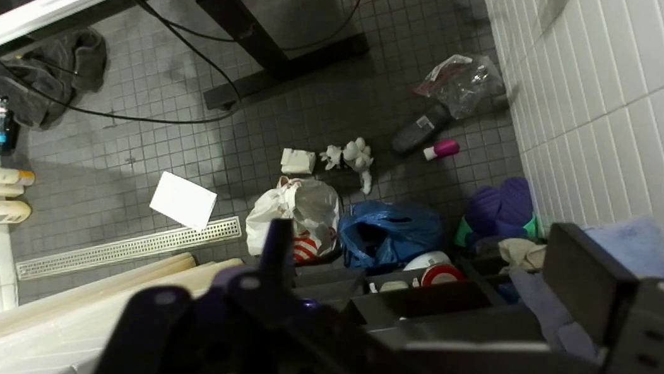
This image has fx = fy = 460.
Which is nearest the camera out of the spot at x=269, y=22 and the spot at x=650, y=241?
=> the spot at x=650, y=241
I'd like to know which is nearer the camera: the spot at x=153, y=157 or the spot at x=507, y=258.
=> the spot at x=507, y=258
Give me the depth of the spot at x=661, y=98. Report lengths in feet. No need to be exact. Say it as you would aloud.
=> two feet
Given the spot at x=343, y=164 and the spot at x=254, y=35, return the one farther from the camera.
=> the spot at x=343, y=164
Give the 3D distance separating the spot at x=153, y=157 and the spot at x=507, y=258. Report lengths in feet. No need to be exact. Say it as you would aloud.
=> four feet
